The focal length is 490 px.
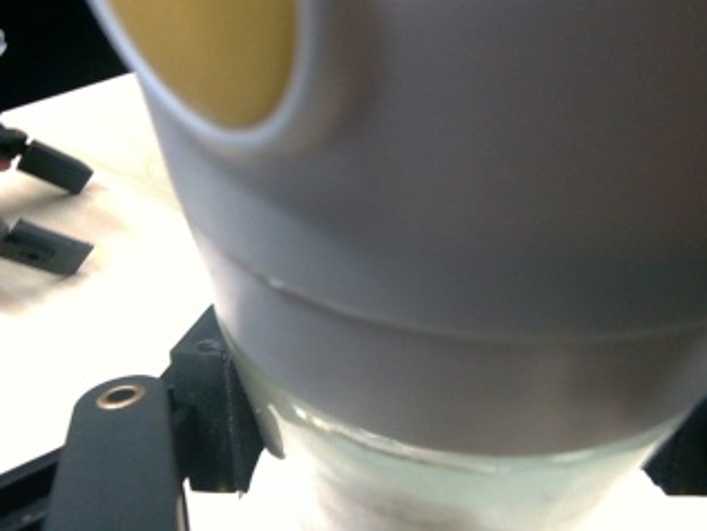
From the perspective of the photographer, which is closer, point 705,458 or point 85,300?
point 705,458

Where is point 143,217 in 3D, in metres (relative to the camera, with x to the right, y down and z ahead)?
(-0.136, -0.031, 0.328)

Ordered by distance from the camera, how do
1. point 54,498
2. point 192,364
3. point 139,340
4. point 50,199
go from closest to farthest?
point 54,498 → point 192,364 → point 139,340 → point 50,199

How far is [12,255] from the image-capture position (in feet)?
0.854

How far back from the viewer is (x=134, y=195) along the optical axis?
1.136ft

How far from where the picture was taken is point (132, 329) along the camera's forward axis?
0.811 ft

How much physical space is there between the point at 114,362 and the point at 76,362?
15 millimetres

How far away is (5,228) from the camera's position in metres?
0.250

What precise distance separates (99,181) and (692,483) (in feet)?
1.226

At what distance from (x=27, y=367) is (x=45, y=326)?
0.024 m

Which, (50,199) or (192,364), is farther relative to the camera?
(50,199)

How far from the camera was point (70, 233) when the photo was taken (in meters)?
0.304

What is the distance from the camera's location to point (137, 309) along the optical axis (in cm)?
25.8

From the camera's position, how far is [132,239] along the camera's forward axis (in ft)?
1.000

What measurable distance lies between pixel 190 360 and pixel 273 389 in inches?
0.54

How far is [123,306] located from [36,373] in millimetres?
50

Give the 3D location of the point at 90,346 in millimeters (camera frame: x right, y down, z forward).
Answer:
(-121, 38, 232)

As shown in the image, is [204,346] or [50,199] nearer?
[204,346]

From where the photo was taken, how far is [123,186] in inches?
13.84

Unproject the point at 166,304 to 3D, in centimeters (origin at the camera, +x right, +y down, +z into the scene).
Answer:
(-9.9, 2.1, 26.6)

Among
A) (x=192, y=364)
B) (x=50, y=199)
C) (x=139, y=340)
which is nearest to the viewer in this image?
(x=192, y=364)

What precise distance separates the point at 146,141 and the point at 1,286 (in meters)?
0.183

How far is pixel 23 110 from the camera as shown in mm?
429
